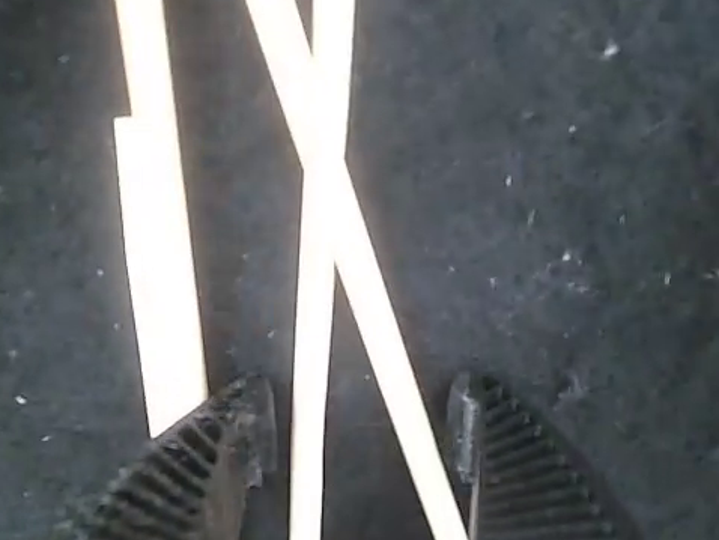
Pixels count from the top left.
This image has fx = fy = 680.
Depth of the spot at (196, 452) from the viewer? 10.1 centimetres
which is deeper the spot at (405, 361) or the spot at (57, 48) The spot at (405, 361)
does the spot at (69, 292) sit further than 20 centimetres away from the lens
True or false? False
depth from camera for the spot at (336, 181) 10.2 centimetres
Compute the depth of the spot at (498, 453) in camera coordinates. 10.0 centimetres
